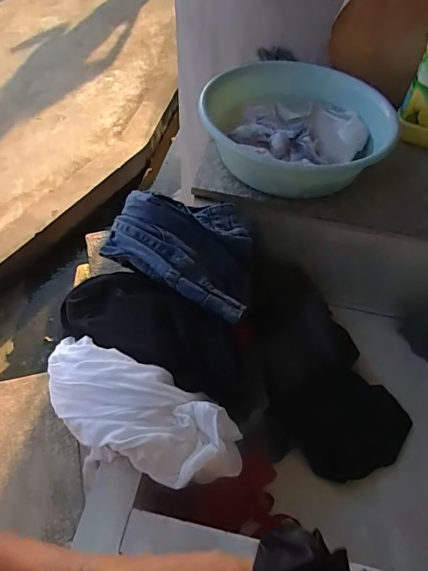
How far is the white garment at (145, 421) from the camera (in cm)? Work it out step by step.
Edge pixels: (48, 388), (241, 469)
True size ≈ 21.1 cm
Apparent size = √((241 − 48)² + (469 − 388)²) = 209 px
Focal length ≈ 420 px
Distance from the camera = focal length × true size ÷ apparent size = 420 × 21.1 ÷ 209 = 42.4 cm
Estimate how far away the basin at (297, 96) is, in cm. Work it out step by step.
Edge pixels: (201, 123), (398, 123)
True size ≈ 30.9 cm
Apparent size = 398 − 201 = 197 px
Distance from the camera = focal length × true size ÷ apparent size = 420 × 30.9 ÷ 197 = 65.9 cm
